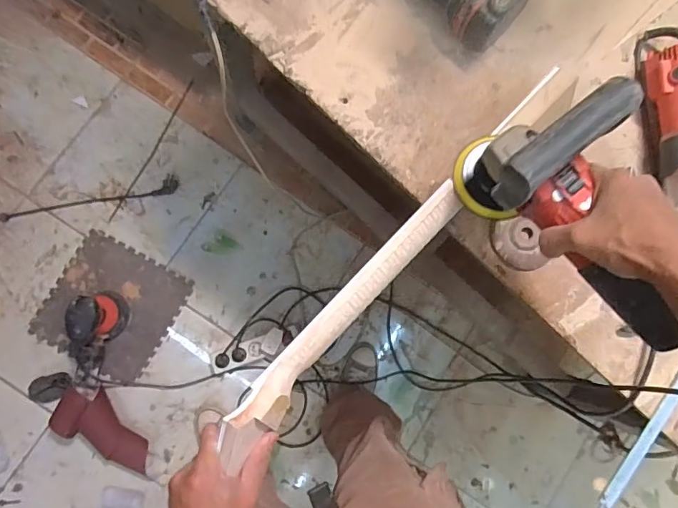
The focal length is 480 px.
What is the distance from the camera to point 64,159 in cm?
127.0

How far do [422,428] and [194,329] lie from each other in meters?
0.65

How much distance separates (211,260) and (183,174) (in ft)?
0.80

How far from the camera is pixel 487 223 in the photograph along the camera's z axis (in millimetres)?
592

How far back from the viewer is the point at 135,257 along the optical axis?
1252mm

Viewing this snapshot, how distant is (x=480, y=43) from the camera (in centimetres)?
58.8

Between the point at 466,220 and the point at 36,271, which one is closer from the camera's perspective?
the point at 466,220

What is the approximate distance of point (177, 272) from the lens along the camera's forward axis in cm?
126.0

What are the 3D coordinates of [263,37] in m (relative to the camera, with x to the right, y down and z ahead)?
(-0.094, -0.271, 0.600)

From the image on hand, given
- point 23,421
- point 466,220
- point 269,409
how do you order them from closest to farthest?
point 269,409 < point 466,220 < point 23,421

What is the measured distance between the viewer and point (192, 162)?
128.8 cm

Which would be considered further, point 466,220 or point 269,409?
point 466,220

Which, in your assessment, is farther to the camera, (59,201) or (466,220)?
(59,201)

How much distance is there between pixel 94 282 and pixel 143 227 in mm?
183

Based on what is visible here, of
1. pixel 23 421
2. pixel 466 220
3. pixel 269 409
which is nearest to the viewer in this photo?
pixel 269 409

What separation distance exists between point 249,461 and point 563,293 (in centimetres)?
42.0

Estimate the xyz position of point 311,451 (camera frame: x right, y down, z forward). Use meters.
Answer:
(-0.069, 0.508, 1.230)

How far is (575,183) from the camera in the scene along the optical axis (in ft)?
1.35

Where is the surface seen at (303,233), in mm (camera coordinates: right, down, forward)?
(-93, -55, 1287)

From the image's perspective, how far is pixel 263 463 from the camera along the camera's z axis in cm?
46.9

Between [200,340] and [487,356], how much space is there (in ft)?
2.48

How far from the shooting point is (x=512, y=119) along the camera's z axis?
54.5cm

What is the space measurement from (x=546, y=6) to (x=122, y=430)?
122.0 cm
